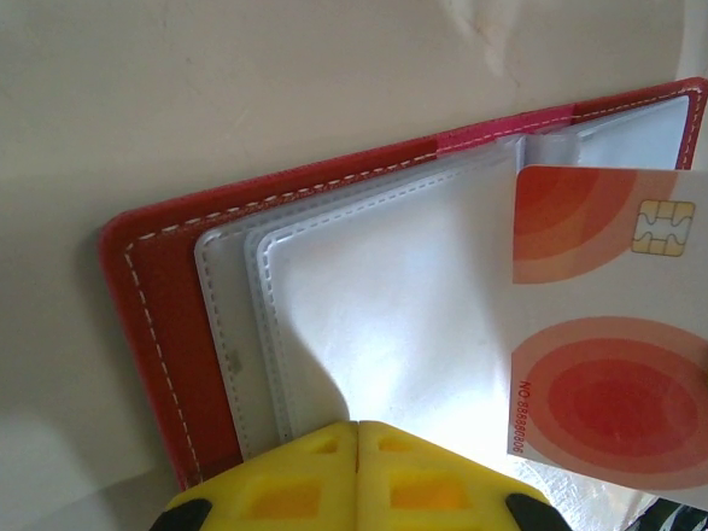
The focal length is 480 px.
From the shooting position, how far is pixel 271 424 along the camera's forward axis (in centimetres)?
8.2

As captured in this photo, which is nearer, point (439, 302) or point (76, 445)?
point (76, 445)

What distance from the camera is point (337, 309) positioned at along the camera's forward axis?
0.262 ft

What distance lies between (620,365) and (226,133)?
94 mm

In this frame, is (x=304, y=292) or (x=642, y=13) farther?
(x=642, y=13)

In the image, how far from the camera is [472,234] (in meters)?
0.095

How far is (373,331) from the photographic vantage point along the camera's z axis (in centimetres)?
8.7

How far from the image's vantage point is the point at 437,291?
0.094m

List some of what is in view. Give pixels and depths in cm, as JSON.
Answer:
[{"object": "red-ringed credit card", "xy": [615, 343], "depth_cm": 10.3}, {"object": "table", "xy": [205, 77], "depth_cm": 6.5}, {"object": "open card holder", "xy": [157, 331], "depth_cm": 6.8}]

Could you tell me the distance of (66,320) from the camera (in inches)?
2.57

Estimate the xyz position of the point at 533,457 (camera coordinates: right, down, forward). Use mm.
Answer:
(48, 52, 126)

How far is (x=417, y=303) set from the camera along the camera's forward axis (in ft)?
0.302

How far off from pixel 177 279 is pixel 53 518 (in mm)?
45

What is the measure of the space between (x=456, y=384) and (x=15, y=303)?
86 millimetres

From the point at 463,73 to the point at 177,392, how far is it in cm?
7.7

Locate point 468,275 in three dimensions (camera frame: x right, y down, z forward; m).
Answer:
(0.024, 0.002, 0.099)

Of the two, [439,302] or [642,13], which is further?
[642,13]

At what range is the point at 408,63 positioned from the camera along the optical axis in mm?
83
